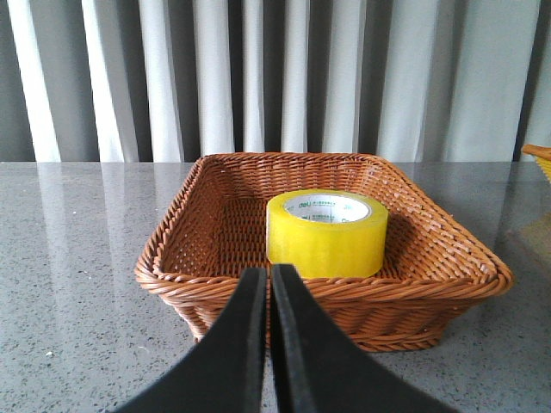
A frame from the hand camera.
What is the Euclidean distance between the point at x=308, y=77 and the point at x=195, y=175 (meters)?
0.362 m
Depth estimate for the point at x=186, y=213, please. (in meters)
0.389 m
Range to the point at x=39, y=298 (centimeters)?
36.0 cm
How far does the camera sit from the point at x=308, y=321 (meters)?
0.084 m
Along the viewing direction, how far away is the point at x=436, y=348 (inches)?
11.7 in
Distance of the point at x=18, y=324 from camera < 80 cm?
yes
